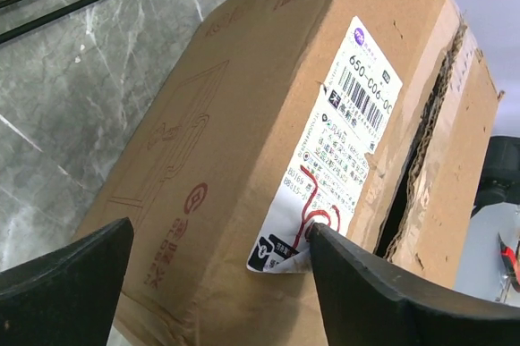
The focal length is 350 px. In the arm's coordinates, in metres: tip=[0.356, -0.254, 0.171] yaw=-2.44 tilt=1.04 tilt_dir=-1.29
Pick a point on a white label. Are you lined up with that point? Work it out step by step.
White label: pixel (319, 189)
Going straight down, the gripper lands at: (218, 228)
Gap right in the image ≈ 0.033 m
Gap up in the image ≈ 0.018 m
Image right, in the arm's axes = (cos(yaw), sin(yaw)) = (cos(-2.44), sin(-2.44)) = (-0.764, -0.645)
Image up, in the arm's axes = (-sin(yaw), cos(yaw)) = (0.645, -0.764)
Move = gap right · image right + gap up · image up = 0.033 · (-0.764, -0.645) + 0.018 · (0.645, -0.764) = (-0.014, -0.035) m
Target = tip + move = (0.356, -0.254) + (-0.014, -0.035) = (0.342, -0.289) m
Length of the move = √((-0.014)² + (-0.035)²) = 0.038 m
Lined up (within 0.02 m)? 0.038 ≥ 0.02, so no
